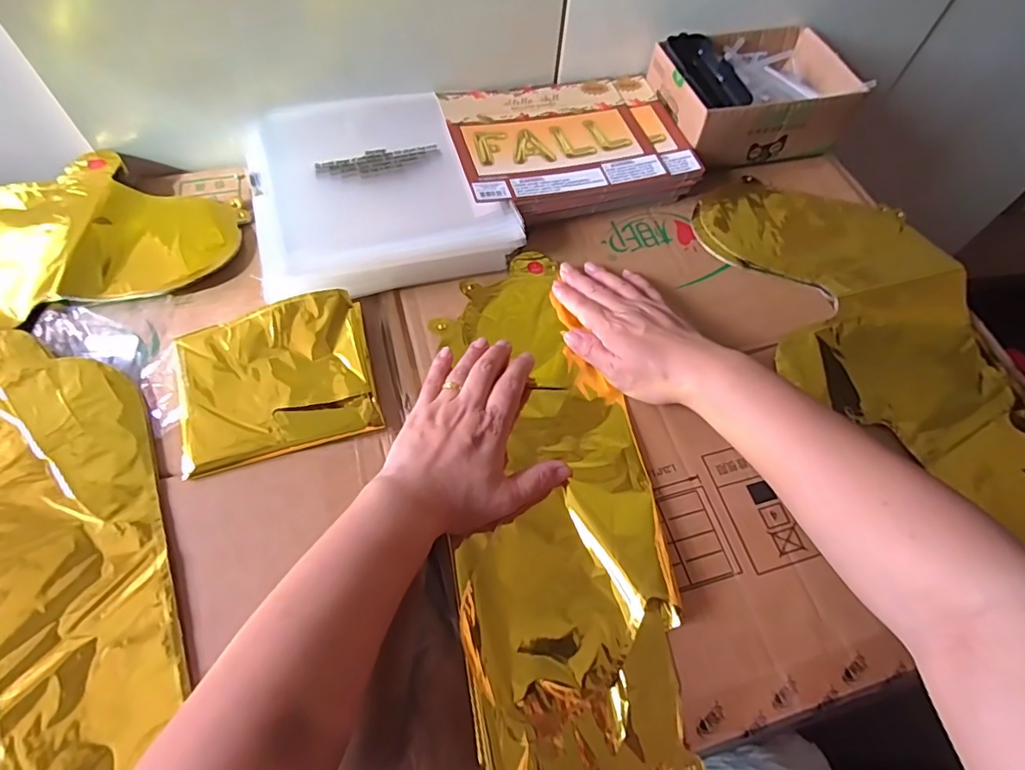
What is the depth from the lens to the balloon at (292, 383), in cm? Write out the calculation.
Edge pixels: (179, 402), (369, 351)
Actual size across the line of sight ≈ 14.9 cm
Size in pixels = √((369 - 179)² + (402 - 351)²) = 197 px
Focal length ≈ 540 px
Depth = focal length · actual size / size in pixels = 540 · 14.9 / 197 = 40.8 cm
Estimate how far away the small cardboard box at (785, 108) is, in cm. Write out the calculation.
Edge pixels: (666, 105), (873, 85)
Actual size across the line of sight ≈ 21.8 cm
Size in pixels = √((873 - 666)² + (105 - 85)²) = 208 px
Depth = focal length · actual size / size in pixels = 540 · 21.8 / 208 = 56.6 cm
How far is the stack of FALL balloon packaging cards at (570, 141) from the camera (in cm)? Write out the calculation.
Edge pixels: (459, 161), (687, 141)
Actual size across the line of sight ≈ 23.0 cm
Size in pixels = √((687 - 459)² + (161 - 141)²) = 229 px
Depth = focal length · actual size / size in pixels = 540 · 23.0 / 229 = 54.2 cm
